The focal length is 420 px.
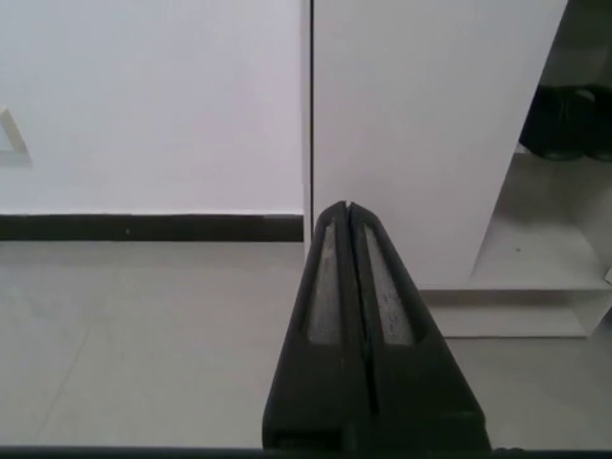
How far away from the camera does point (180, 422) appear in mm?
580

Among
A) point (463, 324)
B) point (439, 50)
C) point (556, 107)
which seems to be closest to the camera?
point (439, 50)

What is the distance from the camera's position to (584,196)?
2.175ft

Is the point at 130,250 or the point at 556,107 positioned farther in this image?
the point at 130,250

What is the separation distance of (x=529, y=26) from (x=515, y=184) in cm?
43.2

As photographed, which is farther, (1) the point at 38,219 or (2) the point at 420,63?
(1) the point at 38,219

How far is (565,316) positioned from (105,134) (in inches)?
33.56

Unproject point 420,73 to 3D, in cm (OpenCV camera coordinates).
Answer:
(11.1, -15.2, 40.1)

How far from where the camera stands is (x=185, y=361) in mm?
653

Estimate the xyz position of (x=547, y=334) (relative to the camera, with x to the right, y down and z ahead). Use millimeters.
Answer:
(411, 179, 687)

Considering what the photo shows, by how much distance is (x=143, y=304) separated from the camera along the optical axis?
72.9 centimetres

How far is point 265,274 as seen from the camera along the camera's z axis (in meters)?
0.776

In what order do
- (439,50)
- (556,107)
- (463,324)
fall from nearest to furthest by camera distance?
(439,50), (556,107), (463,324)

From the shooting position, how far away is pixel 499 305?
0.708 metres

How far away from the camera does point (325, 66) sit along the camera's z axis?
0.395m

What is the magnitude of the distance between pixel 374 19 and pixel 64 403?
65.1cm

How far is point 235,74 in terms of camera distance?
648 millimetres

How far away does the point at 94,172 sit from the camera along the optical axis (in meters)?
0.753

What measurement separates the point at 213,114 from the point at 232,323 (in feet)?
1.154

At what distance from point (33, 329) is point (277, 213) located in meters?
0.463

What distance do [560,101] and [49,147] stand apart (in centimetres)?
81.3

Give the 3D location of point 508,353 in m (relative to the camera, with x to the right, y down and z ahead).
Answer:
(0.334, 0.206, 0.670)

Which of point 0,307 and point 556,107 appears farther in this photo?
point 0,307
